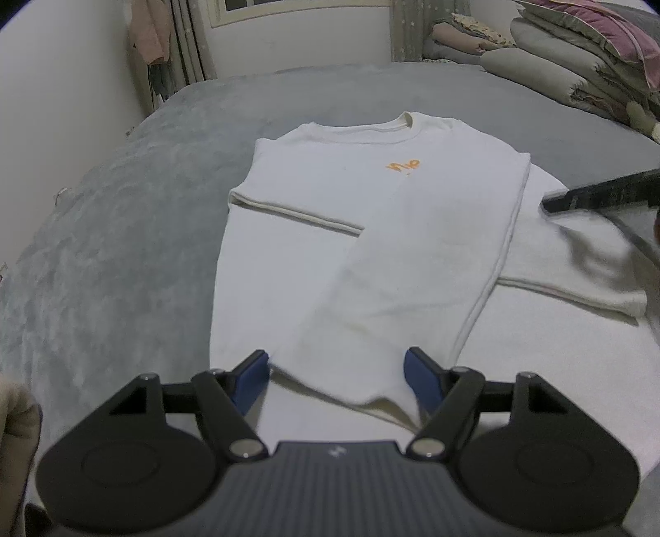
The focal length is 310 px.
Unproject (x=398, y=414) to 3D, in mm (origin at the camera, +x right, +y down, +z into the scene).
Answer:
(27, 61, 132)

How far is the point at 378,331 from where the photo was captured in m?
0.162

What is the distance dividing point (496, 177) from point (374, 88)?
54.9cm

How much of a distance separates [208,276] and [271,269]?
1.96 inches

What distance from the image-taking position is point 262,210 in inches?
10.27

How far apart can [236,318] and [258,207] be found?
125 mm

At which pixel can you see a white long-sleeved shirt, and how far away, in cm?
[371, 215], 23.4 cm

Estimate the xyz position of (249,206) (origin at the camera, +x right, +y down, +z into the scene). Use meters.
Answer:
(-0.082, -0.070, 0.268)

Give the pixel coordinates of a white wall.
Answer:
[62, 83]

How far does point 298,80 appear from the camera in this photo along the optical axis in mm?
824

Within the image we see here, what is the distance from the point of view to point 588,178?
0.302 m

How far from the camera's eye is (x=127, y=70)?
143.4 centimetres

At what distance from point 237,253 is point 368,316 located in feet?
0.373

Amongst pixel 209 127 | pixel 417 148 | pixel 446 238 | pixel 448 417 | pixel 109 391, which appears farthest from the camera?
pixel 209 127

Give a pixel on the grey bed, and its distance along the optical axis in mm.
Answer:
(103, 247), 248 mm

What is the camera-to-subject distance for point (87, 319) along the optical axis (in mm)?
182

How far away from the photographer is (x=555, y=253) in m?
0.195

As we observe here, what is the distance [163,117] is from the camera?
718 millimetres

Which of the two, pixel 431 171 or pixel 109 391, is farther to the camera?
pixel 431 171
